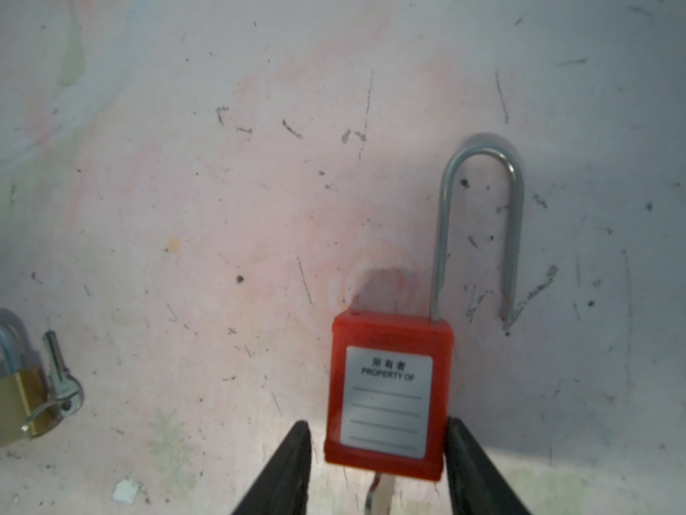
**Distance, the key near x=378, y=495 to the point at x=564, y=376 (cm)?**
~8.2 centimetres.

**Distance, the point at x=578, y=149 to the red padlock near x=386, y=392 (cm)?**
~10.1 centimetres.

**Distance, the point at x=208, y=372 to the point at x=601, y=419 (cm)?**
~15.2 centimetres.

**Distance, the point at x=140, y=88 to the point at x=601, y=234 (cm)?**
~18.9 centimetres.

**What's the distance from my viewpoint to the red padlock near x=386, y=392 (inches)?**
~3.5 inches.

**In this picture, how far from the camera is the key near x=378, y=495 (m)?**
~0.109 metres.

